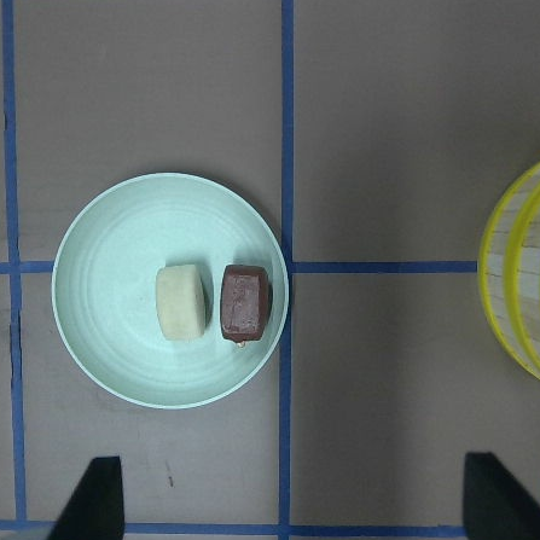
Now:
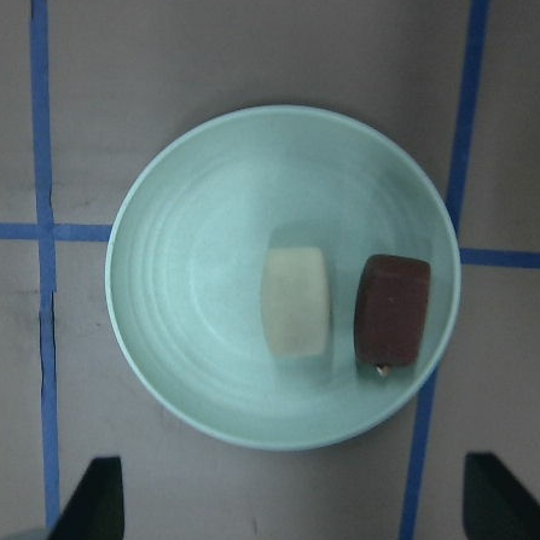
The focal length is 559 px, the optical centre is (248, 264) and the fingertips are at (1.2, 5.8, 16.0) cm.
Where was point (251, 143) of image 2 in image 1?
[147, 198]
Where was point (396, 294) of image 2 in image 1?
[242, 290]
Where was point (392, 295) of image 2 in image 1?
[239, 291]
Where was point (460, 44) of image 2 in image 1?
[279, 126]
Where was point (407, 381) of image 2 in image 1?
[263, 352]
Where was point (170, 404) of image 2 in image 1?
[103, 384]
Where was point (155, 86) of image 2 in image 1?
[84, 166]
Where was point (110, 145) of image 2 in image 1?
[56, 207]
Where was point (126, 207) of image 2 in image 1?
[63, 246]
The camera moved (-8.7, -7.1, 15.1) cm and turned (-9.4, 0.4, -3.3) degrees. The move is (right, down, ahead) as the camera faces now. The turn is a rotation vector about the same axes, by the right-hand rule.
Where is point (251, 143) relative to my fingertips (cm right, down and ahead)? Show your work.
Match in image 1: (147, 198)
Lens distortion: small
Corrected for the turn = (147, 198) rotated by (9.4, -0.4, 3.3) degrees = (146, 96)
Shift in x = 146 - 251 = -105 px
Pixels from centre = 146 - 248 = -102 px
Depth = (focal length * move right - pixels from centre * move ahead) / shift = (559 * (-8.7) - (-102) * 15.1) / (-105) = (-4863.3 - (-1540.2)) / (-105) = -3323.1 / (-105) = 31.6 cm
Right of the camera = (x - centre x) * depth / focal length = (251 - 248) * 31.6 / 559 = 0.2 cm
Down from the camera = (y - centre y) * depth / focal length = (143 - 264) * 31.6 / 559 = -6.8 cm
From the fingertips = (right, down, depth) - fingertips = (0.2, -6.8, 31.6) - (1.2, 5.8, 16.0) = (-1.0, -12.6, 15.6) cm
Between the fingers? no
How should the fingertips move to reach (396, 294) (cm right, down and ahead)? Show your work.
Match in image 1: (242, 290)
Lens distortion: small
Corrected for the turn = (242, 290) rotated by (9.4, -0.4, 3.3) degrees = (239, 198)
Shift in x = 239 - 396 = -157 px
Pixels from centre = 239 - 248 = -9 px
Depth = (focal length * move right - pixels from centre * move ahead) / shift = (559 * (-8.7) - (-9) * 15.1) / (-157) = (-4863.3 - (-135.9)) / (-157) = -4727.4 / (-157) = 30.1 cm
Right of the camera = (x - centre x) * depth / focal length = (396 - 248) * 30.1 / 559 = 8.0 cm
Down from the camera = (y - centre y) * depth / focal length = (294 - 264) * 30.1 / 559 = 1.6 cm
From the fingertips = (right, down, depth) - fingertips = (8.0, 1.6, 30.1) - (1.2, 5.8, 16.0) = (6.8, -4.2, 14.1) cm
Between the fingers? no
